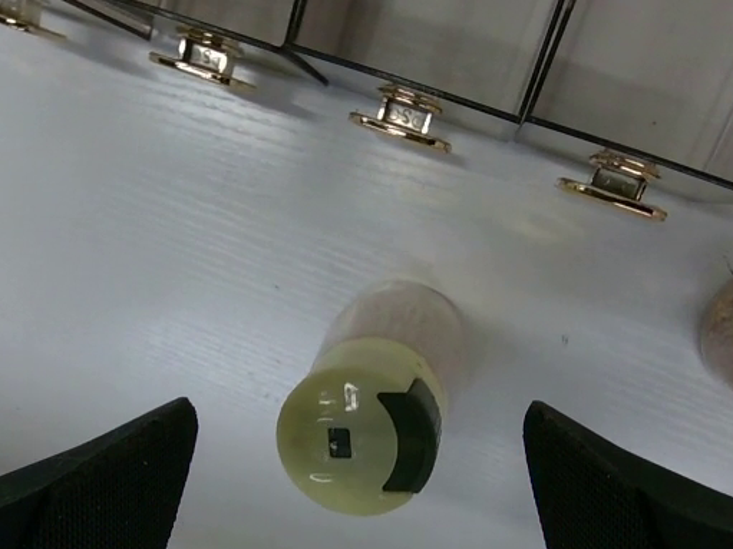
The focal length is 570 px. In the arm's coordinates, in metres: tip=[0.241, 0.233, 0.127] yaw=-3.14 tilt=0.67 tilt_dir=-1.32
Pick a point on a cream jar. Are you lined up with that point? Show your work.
Cream jar: pixel (370, 402)
Where the gripper would land, going straight down: (363, 403)
Gap right in the image ≈ 0.002 m
Gap up in the image ≈ 0.000 m
Image right, in the arm's axes = (cos(yaw), sin(yaw)) = (cos(-3.14), sin(-3.14)) = (-1.000, -0.002)
Image up, in the arm's axes = (-sin(yaw), cos(yaw)) = (0.002, -1.000)
Move = gap right × image right + gap up × image up = 0.002 × (-1.000, -0.002) + 0.000 × (0.002, -1.000) = (-0.002, 0.000) m
Goal = tip + move = (0.241, 0.233) + (-0.002, 0.000) = (0.239, 0.233) m
Length of the move = √((-0.002)² + 0.000²) = 0.002 m
Lined up (within 0.02 m)? 0.002 < 0.02, so yes
